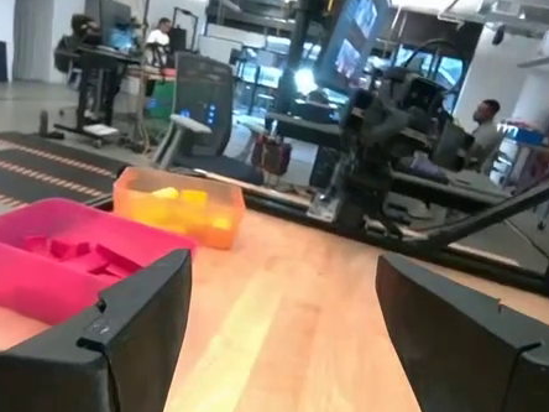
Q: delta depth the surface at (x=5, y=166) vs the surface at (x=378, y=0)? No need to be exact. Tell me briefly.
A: Estimated 151 centimetres.
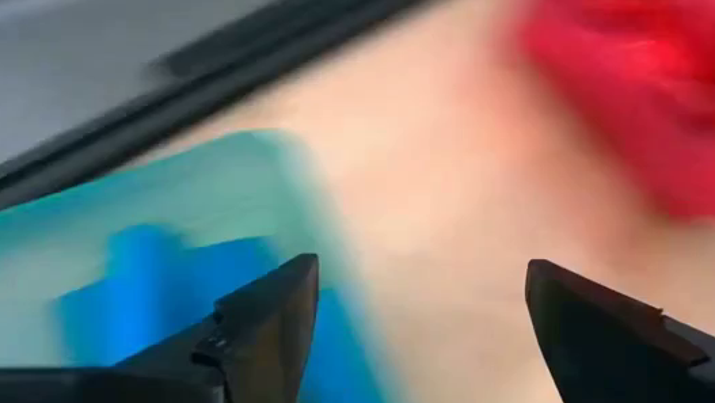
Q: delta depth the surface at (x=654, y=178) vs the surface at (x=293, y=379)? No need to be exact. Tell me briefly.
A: Estimated 15 centimetres.
